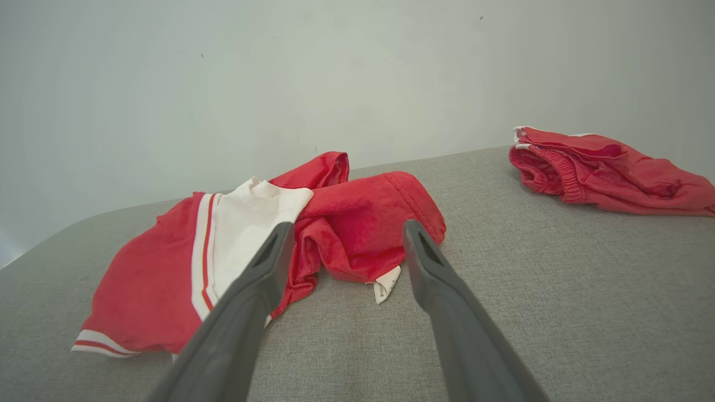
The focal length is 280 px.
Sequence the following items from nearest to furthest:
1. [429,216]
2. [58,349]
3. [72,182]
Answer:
[429,216] → [58,349] → [72,182]

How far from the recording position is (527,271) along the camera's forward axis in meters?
0.22

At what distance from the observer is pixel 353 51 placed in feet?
1.80

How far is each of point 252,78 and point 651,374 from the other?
2.357ft

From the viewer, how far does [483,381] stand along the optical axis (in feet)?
0.18

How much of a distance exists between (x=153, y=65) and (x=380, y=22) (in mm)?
504

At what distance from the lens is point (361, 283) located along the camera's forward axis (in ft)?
0.79

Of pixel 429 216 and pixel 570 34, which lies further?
pixel 570 34

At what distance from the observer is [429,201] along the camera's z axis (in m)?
0.22

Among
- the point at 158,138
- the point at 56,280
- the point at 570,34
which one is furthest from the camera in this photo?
the point at 158,138

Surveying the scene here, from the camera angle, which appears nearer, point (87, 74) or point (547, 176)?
point (547, 176)

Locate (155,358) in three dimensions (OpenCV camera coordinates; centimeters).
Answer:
(-16.9, 11.3, 22.0)

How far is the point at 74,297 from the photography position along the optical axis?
29.8 cm

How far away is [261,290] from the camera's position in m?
0.08

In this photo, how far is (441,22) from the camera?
51.4 cm

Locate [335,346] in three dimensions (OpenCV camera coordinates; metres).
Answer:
(-0.017, 0.092, 0.201)

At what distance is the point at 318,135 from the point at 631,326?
1.997 feet

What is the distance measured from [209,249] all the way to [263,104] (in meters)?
0.47

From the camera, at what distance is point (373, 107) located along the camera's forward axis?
0.60 m

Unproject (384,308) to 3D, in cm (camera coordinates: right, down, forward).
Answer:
(2.1, 6.8, 21.7)

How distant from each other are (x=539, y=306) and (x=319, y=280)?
6.97 inches
